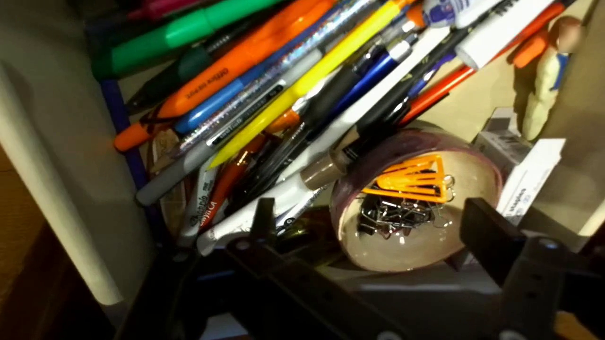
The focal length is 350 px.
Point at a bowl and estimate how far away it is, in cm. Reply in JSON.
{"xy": [397, 252], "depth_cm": 25.2}
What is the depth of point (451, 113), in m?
0.233
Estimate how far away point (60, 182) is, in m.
0.130
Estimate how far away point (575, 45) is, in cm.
19.6
